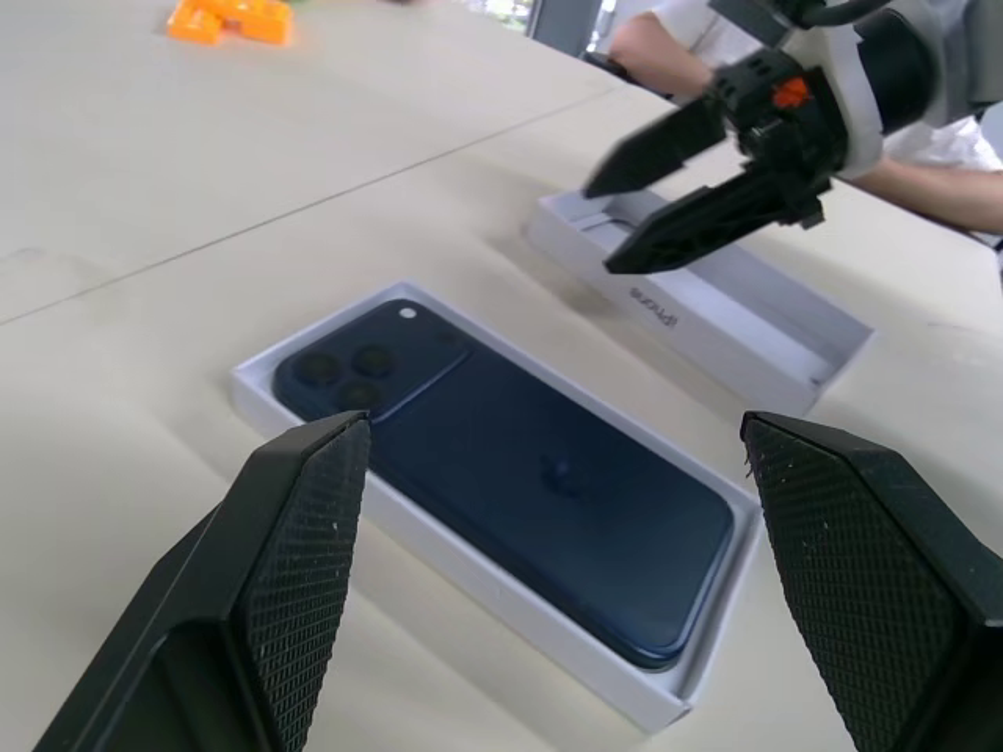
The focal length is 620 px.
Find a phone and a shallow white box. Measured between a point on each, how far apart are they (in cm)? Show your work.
Phone: at (597, 524), depth ≈ 19.7 cm
Shallow white box: at (649, 697), depth ≈ 16.2 cm
Gap across the image ≈ 3.9 cm
Depth gap = 19.7 - 16.2 = 3.5 cm
Total distance = √(gap across the image² + depth gap²) = √(3.9² + 3.5²) = 5.2 cm
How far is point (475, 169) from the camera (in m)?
0.394
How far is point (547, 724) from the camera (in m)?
0.163
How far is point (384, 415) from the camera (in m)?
0.207
